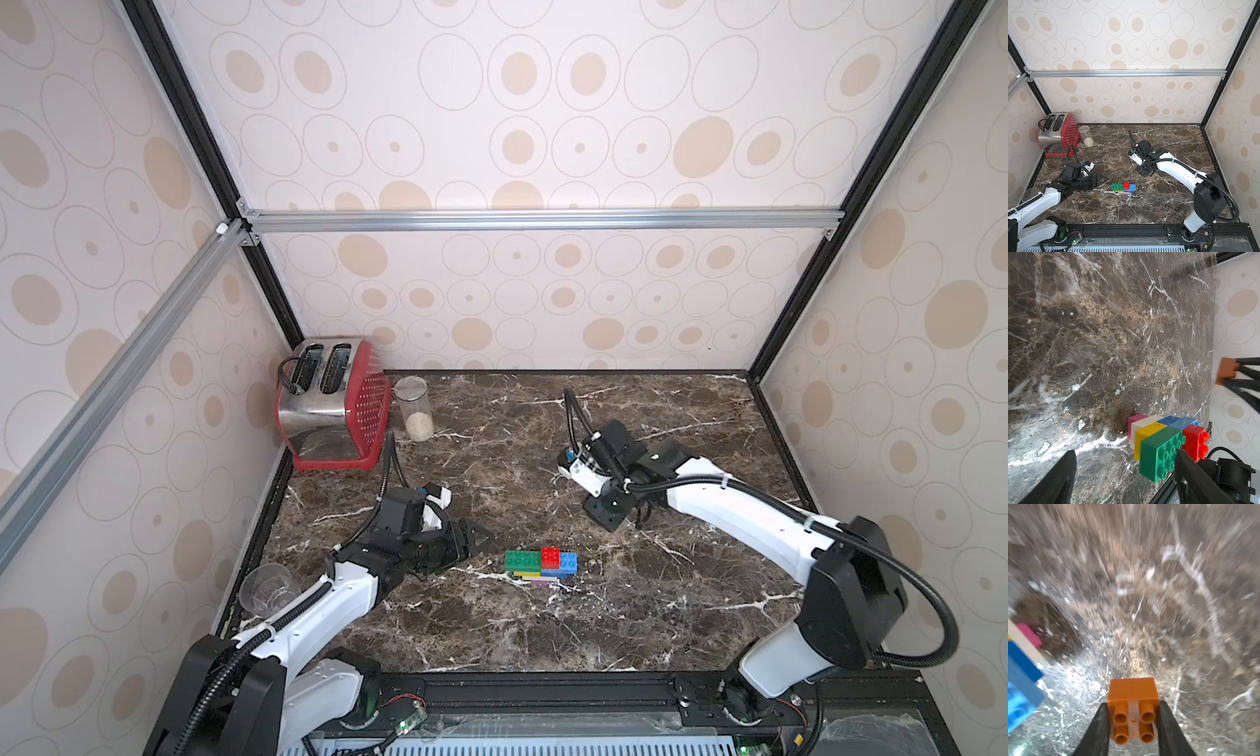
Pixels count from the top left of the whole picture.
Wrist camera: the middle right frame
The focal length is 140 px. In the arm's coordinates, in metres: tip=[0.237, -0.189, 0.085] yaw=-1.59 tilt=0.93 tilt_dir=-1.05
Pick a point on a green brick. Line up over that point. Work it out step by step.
Green brick: pixel (1161, 452)
Going straight down, the gripper lands at: (1069, 428)
Error right in the image ≈ 0.051 m
Error up in the image ≈ -0.018 m
Image right, in the arm's axes = (cos(yaw), sin(yaw)) = (cos(-1.59), sin(-1.59)) = (-0.019, -1.000)
Image up, in the arm's axes = (-sin(yaw), cos(yaw)) = (1.000, -0.019)
Move = error right · image right + error up · image up = 0.051 · (-0.019, -1.000) + (-0.018) · (1.000, -0.019) = (-0.019, -0.051) m
New position = tip + move = (0.237, -0.189) + (-0.019, -0.051) = (0.218, -0.240) m
Distance to move = √((-0.019)² + (-0.051)²) = 0.054 m
Lined up already (within 0.02 m)? 0.054 ≥ 0.02, so no
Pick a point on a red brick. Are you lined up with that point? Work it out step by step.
Red brick: pixel (1194, 441)
Going straight down, the gripper lands at: (1069, 428)
Error right in the image ≈ 0.110 m
Error up in the image ≈ -0.025 m
Image right, in the arm's axes = (cos(yaw), sin(yaw)) = (cos(-1.59), sin(-1.59)) = (-0.019, -1.000)
Image up, in the arm's axes = (-sin(yaw), cos(yaw)) = (1.000, -0.019)
Move = error right · image right + error up · image up = 0.110 · (-0.019, -1.000) + (-0.025) · (1.000, -0.019) = (-0.027, -0.110) m
New position = tip + move = (0.237, -0.189) + (-0.027, -0.110) = (0.210, -0.299) m
Distance to move = √((-0.027)² + (-0.110)²) = 0.113 m
Lined up (within 0.02 m)? 0.113 ≥ 0.02, so no
